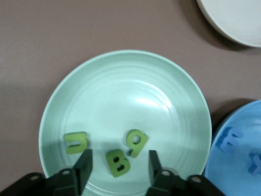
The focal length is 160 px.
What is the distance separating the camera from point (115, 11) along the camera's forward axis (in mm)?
202

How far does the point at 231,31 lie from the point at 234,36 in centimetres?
2.8

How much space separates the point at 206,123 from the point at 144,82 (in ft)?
0.310

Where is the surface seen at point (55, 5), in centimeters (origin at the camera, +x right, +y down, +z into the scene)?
(-8.6, -10.7, 18.8)

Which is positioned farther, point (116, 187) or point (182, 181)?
point (116, 187)

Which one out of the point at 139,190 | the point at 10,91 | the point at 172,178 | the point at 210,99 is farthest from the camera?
the point at 210,99

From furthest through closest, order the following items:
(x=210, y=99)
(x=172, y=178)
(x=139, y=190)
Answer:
(x=210, y=99) → (x=139, y=190) → (x=172, y=178)

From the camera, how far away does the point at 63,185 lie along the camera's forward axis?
0.093 meters

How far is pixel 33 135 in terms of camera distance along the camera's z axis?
0.187 meters

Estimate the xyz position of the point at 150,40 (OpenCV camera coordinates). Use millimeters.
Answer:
(26, -75, 212)

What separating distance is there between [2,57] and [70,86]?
83 millimetres

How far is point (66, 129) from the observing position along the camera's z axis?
0.186 m

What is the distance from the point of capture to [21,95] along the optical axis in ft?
0.601

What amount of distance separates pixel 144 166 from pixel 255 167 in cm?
17.2

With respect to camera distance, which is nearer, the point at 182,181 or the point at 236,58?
the point at 182,181

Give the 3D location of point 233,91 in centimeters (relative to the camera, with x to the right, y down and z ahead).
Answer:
(15.2, -0.9, 23.9)

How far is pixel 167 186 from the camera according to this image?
0.314ft

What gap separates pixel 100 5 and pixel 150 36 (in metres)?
0.071

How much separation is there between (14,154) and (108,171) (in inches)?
4.34

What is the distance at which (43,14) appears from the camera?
0.610 feet

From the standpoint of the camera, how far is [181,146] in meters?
0.217

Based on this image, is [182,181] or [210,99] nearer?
[182,181]

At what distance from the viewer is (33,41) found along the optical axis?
0.184 meters
